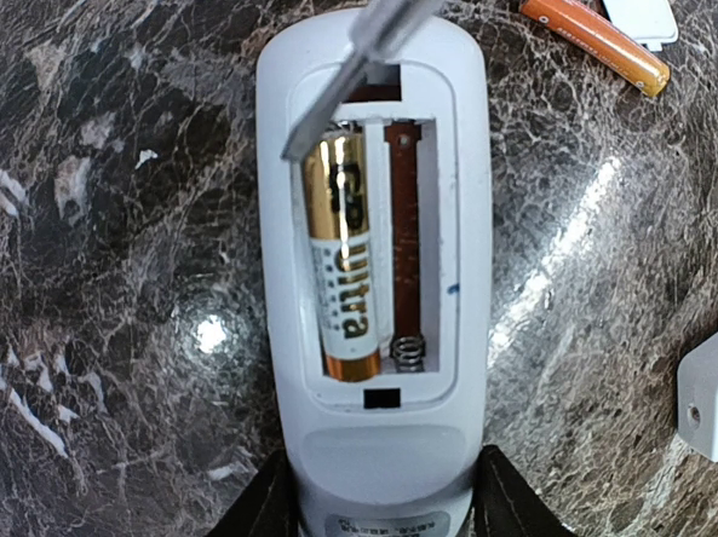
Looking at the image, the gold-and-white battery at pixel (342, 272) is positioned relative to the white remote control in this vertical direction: up.
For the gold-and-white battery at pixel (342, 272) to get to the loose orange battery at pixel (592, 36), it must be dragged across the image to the right.
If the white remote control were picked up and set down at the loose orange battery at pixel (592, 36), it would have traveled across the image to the right.
